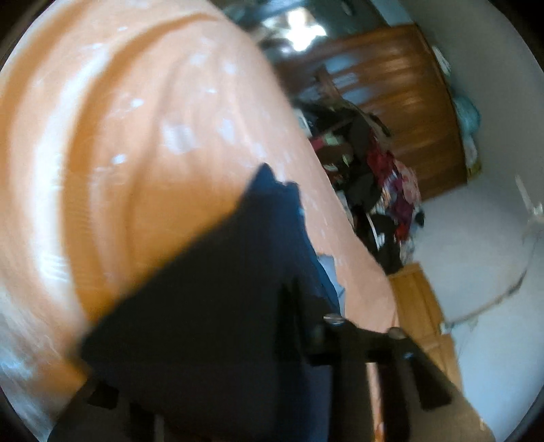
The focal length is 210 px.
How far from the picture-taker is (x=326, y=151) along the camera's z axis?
5.043 ft

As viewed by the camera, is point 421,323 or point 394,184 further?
point 394,184

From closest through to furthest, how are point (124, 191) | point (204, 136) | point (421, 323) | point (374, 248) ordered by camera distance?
point (124, 191) < point (204, 136) < point (421, 323) < point (374, 248)

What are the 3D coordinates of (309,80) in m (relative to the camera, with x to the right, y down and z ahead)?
(0.337, -1.286, 1.488)

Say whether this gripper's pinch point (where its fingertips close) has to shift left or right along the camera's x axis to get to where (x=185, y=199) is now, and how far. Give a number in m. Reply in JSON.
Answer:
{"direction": "left", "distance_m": 0.058}

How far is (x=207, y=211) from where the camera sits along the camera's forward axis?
15.2 centimetres

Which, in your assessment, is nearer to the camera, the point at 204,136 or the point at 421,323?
the point at 204,136

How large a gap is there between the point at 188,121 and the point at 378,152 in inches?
60.48

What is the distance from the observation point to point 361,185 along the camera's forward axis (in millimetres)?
1427

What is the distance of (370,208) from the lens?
147.9cm

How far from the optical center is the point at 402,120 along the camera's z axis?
156.6cm

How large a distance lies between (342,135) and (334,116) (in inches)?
6.44

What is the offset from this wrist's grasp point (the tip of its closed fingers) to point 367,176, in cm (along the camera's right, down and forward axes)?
(71.2, -41.3, 127.9)

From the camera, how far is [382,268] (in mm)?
1379

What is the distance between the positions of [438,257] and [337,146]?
1.26 meters

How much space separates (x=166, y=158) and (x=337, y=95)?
72.19 inches

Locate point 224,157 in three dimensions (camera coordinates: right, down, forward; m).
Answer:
(-0.045, -0.069, 0.196)

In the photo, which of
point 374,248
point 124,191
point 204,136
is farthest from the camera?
point 374,248

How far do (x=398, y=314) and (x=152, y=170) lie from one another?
60.67 inches

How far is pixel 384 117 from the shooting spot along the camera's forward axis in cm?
159.4

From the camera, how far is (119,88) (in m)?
0.09

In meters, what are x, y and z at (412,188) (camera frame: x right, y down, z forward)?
(1.294, -0.364, 1.575)

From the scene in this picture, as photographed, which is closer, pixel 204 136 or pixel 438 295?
pixel 204 136

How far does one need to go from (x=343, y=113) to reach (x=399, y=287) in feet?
4.44

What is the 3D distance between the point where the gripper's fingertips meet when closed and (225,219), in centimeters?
6.5

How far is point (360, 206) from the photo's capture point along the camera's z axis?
1.49 meters

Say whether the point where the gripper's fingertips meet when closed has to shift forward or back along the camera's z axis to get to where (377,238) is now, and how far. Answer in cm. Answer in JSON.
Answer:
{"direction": "forward", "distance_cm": 129.0}
